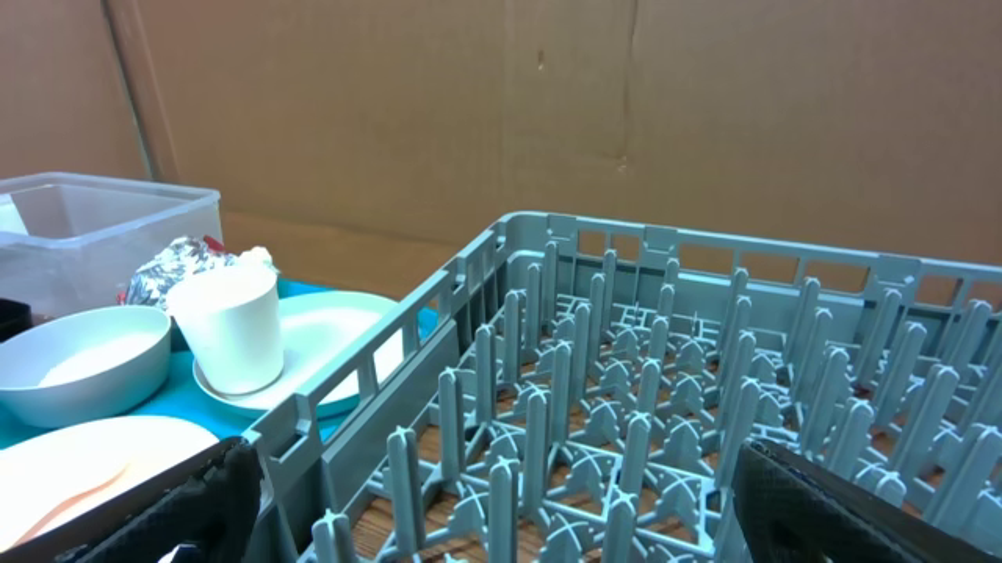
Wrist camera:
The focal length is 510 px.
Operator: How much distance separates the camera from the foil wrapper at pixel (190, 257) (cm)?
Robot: roughly 46.6 centimeters
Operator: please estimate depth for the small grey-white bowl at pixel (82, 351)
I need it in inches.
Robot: roughly 16.9 inches
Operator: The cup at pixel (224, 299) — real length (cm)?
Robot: roughly 10.0 centimeters
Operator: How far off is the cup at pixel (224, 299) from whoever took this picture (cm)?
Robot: roughly 37.0 centimeters
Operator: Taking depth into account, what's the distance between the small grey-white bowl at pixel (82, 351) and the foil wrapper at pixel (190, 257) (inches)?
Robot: roughly 4.5 inches
